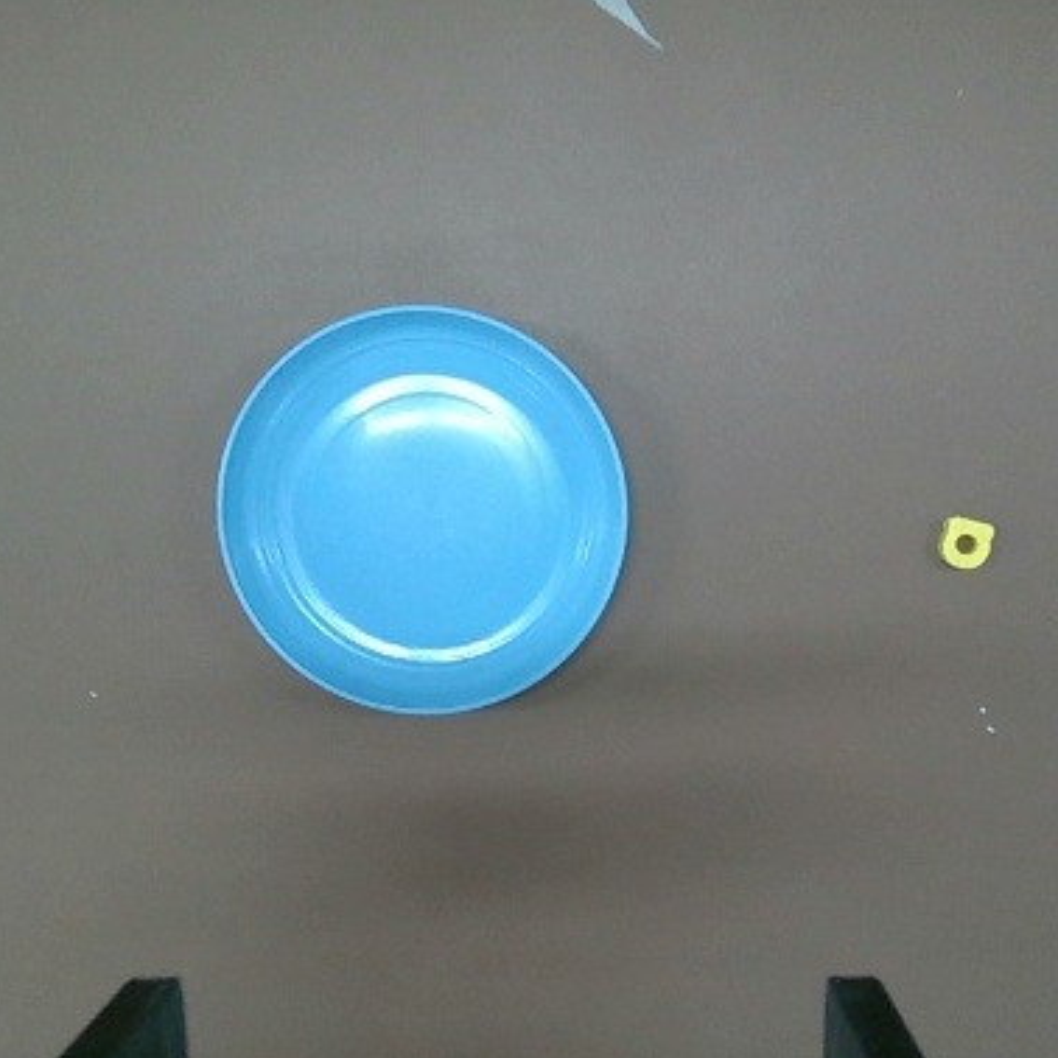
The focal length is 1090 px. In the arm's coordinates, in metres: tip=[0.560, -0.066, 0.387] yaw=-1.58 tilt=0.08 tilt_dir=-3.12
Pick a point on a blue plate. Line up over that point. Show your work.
Blue plate: at (421, 474)
Spot straight below the gripper: (554, 591)
Gap right in the picture: about -0.065 m
Gap up in the picture: about 0.058 m
Picture right, in the arm's axes = (cos(yaw), sin(yaw)) = (cos(-1.58), sin(-1.58)) = (-0.009, -1.000)
Picture up, in the arm's axes = (-sin(yaw), cos(yaw)) = (1.000, -0.009)
Move = gap right * picture right + gap up * picture up = -0.065 * (-0.009, -1.000) + 0.058 * (1.000, -0.009) = (0.059, 0.064) m
New position = tip + move = (0.560, -0.066) + (0.059, 0.064) = (0.619, -0.002) m
Distance to move = sqrt(0.059^2 + 0.064^2) = 0.087 m
Lined up before the move (within 0.02 m)? 0.087 >= 0.02, so no
